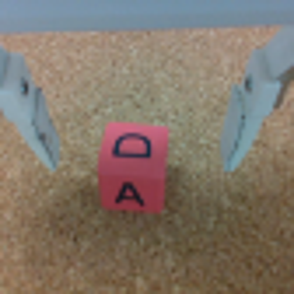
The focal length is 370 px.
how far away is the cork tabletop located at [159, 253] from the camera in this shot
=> 19.4 cm.
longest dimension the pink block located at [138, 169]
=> 4.4 cm.
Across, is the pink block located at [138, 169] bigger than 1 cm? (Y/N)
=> Y.
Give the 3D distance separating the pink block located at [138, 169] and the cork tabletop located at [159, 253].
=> 4.9 cm.
